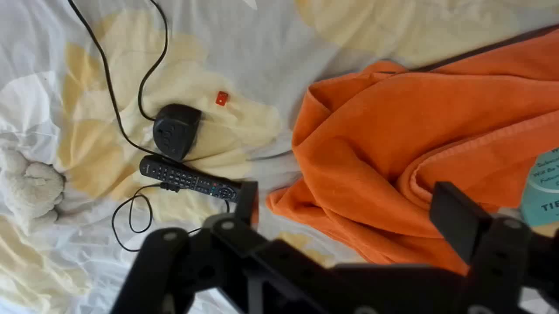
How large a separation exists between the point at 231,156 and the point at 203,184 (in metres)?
0.082

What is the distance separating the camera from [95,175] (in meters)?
0.642

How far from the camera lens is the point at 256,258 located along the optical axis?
90 mm

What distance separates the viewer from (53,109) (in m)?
0.563

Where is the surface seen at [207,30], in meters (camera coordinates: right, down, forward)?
(-0.106, -0.182, 0.456)

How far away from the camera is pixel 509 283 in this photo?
0.079 meters

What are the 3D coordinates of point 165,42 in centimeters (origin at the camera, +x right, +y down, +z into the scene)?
(-17.1, -17.1, 47.3)

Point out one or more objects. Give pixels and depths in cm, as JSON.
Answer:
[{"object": "small red die", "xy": [221, 98], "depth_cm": 49.8}, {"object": "plush toy", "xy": [33, 187], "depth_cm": 62.6}, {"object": "teal book", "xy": [543, 187], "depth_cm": 50.5}, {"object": "black remote control", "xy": [190, 179], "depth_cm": 59.6}, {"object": "orange cloth", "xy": [371, 144], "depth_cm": 47.1}, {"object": "alarm clock", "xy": [176, 131], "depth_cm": 52.6}]

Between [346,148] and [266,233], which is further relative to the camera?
[266,233]

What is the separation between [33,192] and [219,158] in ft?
1.244

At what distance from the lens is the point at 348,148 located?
1.534ft

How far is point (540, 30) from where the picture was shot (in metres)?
0.400

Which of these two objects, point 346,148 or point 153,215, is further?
point 153,215

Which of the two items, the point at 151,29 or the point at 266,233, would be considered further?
the point at 266,233

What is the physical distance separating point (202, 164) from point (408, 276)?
535mm

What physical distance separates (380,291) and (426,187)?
0.439m

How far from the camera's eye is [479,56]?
1.360 ft

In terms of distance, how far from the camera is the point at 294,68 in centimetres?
46.7
